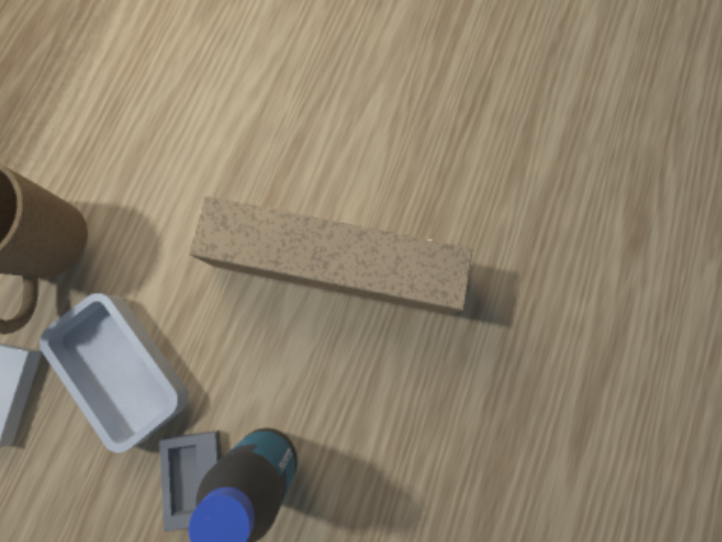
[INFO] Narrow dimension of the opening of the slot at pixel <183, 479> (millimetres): 21
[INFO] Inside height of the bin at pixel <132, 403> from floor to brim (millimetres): 19
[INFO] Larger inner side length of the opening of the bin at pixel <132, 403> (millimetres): 98
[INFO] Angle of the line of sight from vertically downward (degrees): 7
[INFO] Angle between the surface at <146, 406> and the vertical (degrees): 90
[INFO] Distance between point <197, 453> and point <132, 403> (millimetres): 64
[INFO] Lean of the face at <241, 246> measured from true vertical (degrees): 90
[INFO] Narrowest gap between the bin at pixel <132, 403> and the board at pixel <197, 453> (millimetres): 8
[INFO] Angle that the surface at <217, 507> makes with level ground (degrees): 0
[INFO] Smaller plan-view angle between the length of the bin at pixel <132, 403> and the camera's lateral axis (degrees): 50
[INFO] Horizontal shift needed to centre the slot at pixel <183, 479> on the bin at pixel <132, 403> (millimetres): 96
